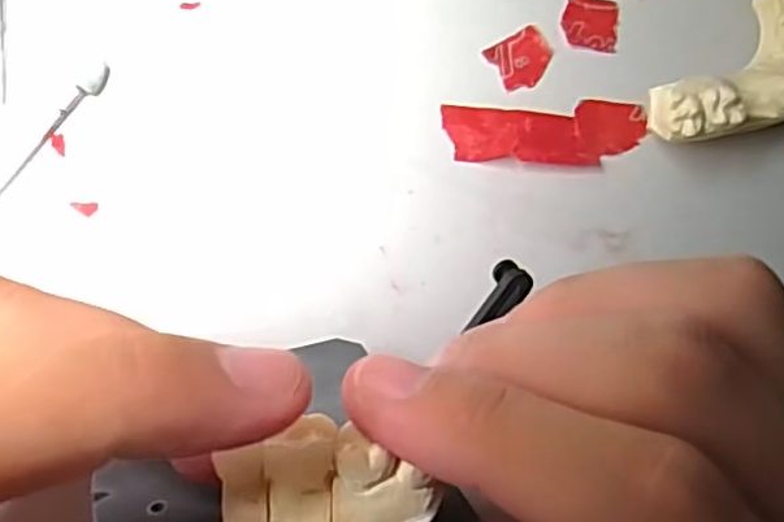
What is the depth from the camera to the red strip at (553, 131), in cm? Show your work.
Edge pixels: (448, 138), (646, 130)
True span across the view ≈ 5.5 cm
Span in the image = √((646 − 448)² + (138 − 130)²) = 198 px
Focal length ≈ 770 px
Distance = focal length × true span ÷ span in the image = 770 × 5.5 ÷ 198 = 21.4 cm
